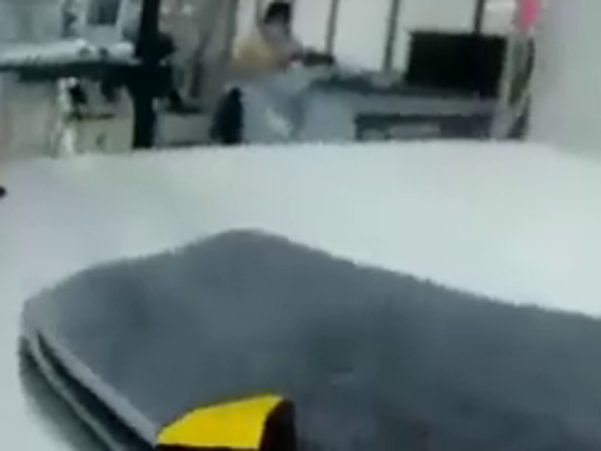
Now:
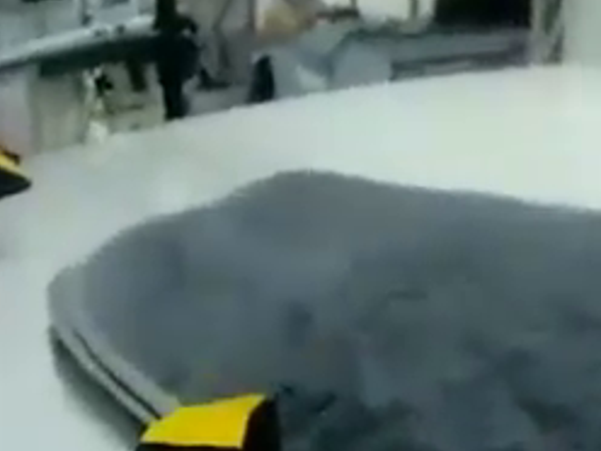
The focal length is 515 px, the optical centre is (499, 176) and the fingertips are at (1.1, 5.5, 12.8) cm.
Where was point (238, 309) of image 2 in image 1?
[198, 353]
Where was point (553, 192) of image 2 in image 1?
[481, 282]
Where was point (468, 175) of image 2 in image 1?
[410, 253]
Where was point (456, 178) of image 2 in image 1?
[398, 255]
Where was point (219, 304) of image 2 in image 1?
[180, 347]
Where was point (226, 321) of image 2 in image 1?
[188, 364]
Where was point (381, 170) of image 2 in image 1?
[330, 238]
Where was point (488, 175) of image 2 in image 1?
[428, 255]
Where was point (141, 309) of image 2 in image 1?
[109, 340]
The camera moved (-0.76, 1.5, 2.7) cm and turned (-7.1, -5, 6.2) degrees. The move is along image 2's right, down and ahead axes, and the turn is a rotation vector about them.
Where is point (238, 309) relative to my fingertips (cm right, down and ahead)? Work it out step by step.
In image 1: (198, 353)
Lens distortion: too large to triangulate
Depth ≈ 13.8 cm
Right of the camera ≈ -7.9 cm
Down from the camera ≈ 4.0 cm
Offset = (right, down, depth) - fingertips = (-7.9, 4.0, 13.8) - (1.1, 5.5, 12.8) = (-9.0, -1.5, 1.0) cm
If I closed now, would that point be between the fingertips? no
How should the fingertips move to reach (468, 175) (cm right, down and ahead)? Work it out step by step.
In image 1: (410, 253)
Lens distortion: small
With the camera's turn undone = (410, 253) rotated by (7.1, 5, -6.2) degrees = (462, 195)
Shift in y = 195 - 175 = 20 px
Pixels from centre = 195 - 176 = 19 px
Depth = (focal length × move down - pixels from centre × move ahead) / shift = (515 × 1.5 - 19 × 2.7) / 20 = (772.5 - 51.3) / 20 = 721.2 / 20 = 36.1 cm
Right of the camera = (x - centre x) × depth / focal length = (468 - 499) × 36.1 / 515 = -2.2 cm
Down from the camera = (y - centre y) × depth / focal length = (175 - 176) × 36.1 / 515 = -0.1 cm
Offset = (right, down, depth) - fingertips = (-2.2, -0.1, 36.1) - (1.1, 5.5, 12.8) = (-3.3, -5.6, 23.3) cm
If I closed now, would that point be between the fingertips? no
